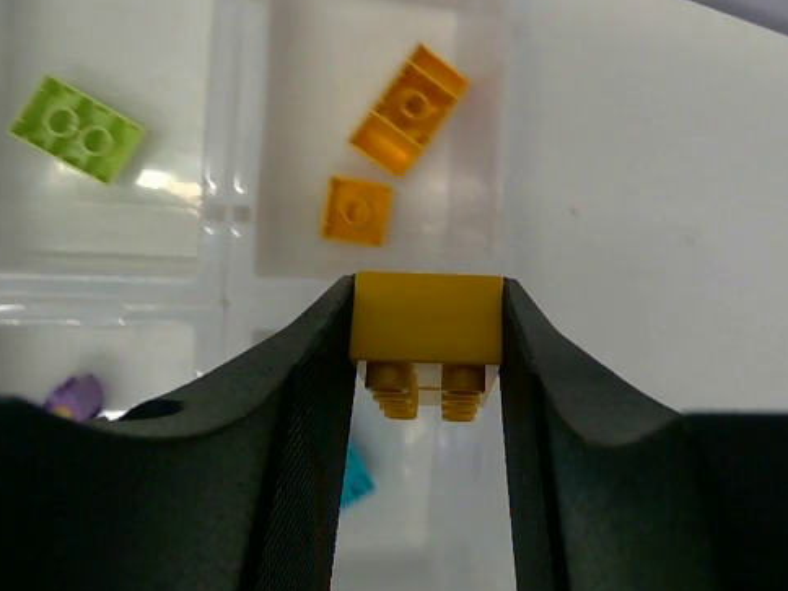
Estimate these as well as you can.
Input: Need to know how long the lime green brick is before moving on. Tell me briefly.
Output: 4.8 centimetres or so.
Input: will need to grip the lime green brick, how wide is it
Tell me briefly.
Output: Approximately 3.0 centimetres.
